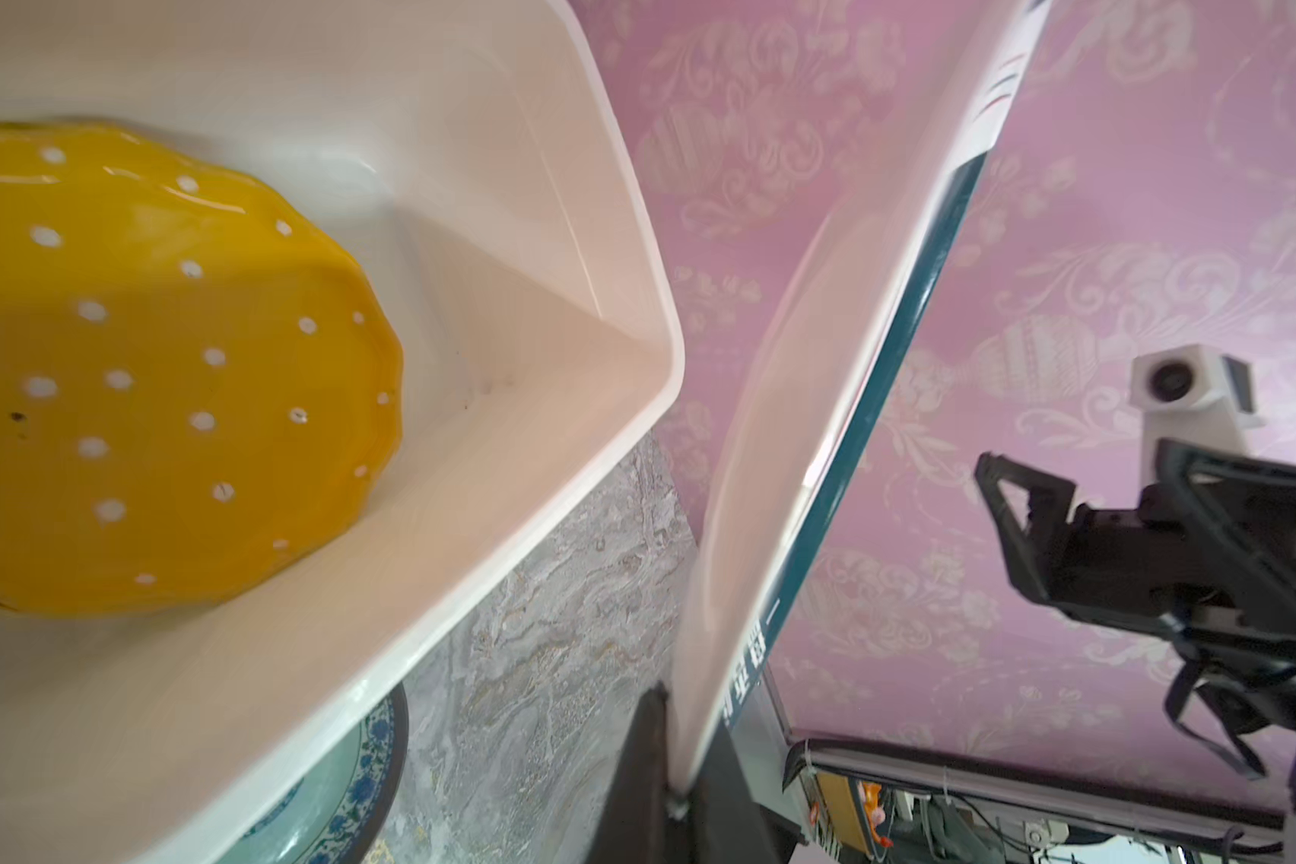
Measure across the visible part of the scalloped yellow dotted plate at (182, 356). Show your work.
Physical size ~ 19.5 cm
Opposite edges: (179, 154), (179, 602)
Size in pixels = 602 - 154 = 448 px
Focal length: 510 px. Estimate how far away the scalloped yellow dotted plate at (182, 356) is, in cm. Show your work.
Distance = focal length * physical size / size in pixels = 510 * 19.5 / 448 = 22.2 cm
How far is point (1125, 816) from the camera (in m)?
0.603
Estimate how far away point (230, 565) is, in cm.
23.7
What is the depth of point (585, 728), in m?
0.462
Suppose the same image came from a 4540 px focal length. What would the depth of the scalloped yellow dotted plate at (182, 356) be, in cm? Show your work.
Distance = focal length * physical size / size in pixels = 4540 * 19.5 / 448 = 197.6 cm
